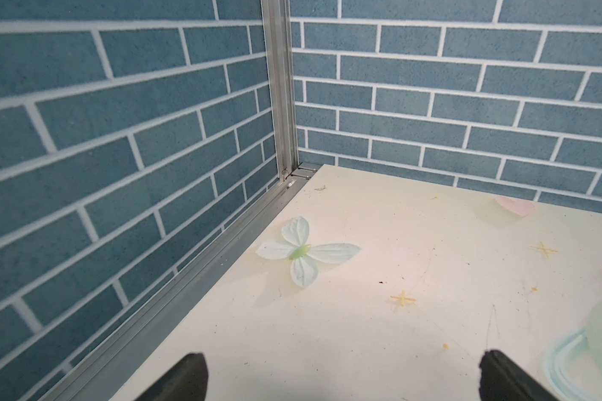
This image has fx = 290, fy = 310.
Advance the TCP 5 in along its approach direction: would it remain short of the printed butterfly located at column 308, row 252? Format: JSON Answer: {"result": true}
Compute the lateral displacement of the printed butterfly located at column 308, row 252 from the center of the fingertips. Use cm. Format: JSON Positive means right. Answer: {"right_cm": -3.9}
